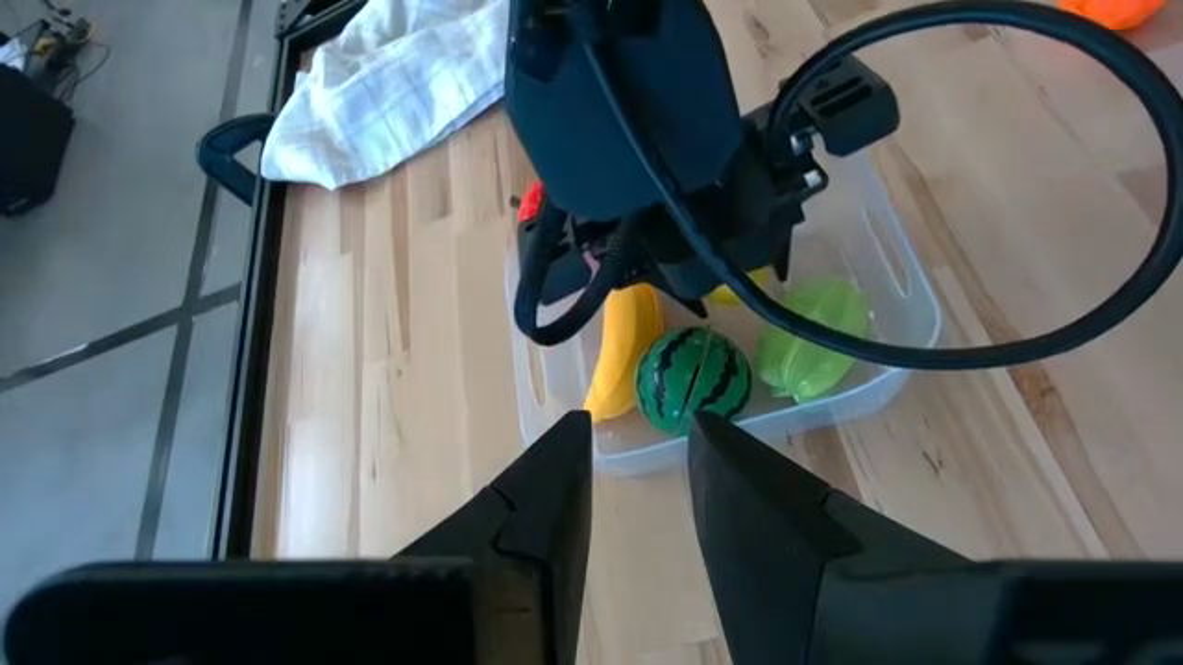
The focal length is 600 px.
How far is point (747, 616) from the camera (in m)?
0.078
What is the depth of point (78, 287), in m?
2.373
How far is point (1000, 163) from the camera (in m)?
0.350
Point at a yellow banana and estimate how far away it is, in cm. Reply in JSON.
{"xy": [634, 326], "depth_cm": 34.1}
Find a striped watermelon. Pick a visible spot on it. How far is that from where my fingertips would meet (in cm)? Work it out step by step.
Where the fingertips would meet: at (652, 442), depth ~ 11.0 cm
Striped watermelon: at (692, 370), depth ~ 31.0 cm
Ahead = object depth - fingertip depth = 31.0 - 11.0 = 20.0 cm
Right of the fingertips ~ 3.9 cm
Down from the fingertips ~ -0.2 cm
Straight-line distance = sqrt(ahead**2 + right**2 + down**2) = sqrt(20.0**2 + 3.9**2 + (-0.2)**2) = 20.4 cm
